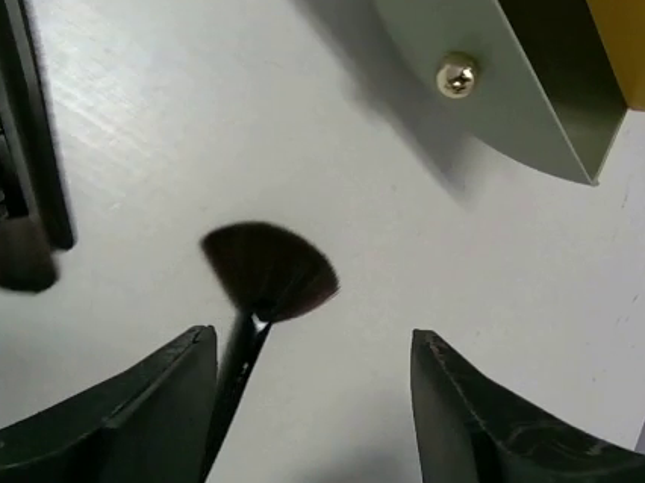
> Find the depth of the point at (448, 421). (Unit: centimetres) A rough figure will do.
9 centimetres
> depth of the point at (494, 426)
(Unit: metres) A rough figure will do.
0.08 metres
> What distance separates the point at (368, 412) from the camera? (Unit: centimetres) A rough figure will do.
40 centimetres
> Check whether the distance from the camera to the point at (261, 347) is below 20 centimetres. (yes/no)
No
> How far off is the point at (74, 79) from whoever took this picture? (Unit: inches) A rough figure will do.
10 inches
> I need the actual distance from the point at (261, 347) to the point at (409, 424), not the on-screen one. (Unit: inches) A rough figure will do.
6 inches
